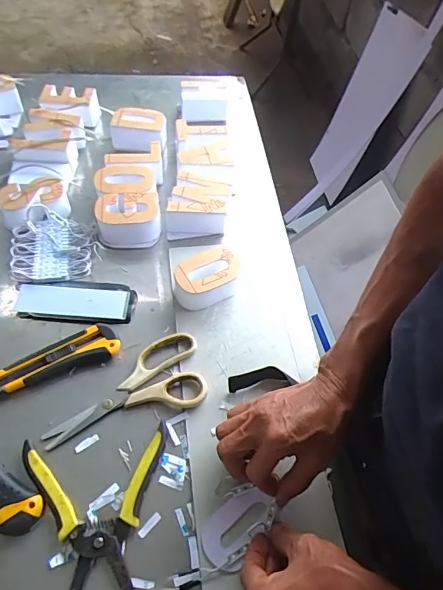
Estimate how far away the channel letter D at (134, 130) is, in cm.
69.8
